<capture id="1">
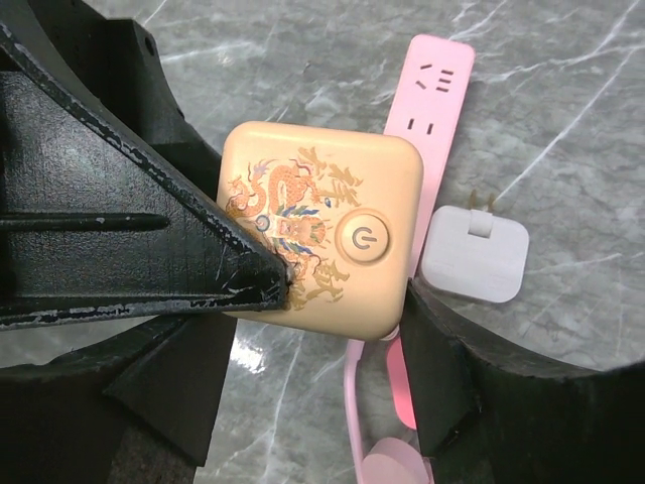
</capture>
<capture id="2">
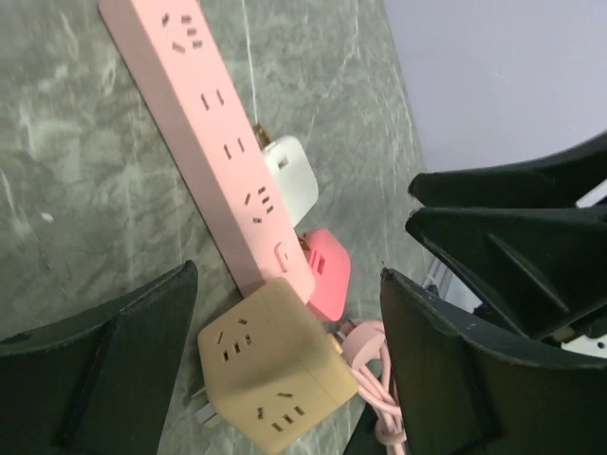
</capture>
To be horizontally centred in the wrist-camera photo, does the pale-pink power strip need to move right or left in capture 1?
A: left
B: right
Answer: A
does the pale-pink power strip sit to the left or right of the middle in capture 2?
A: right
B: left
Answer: B
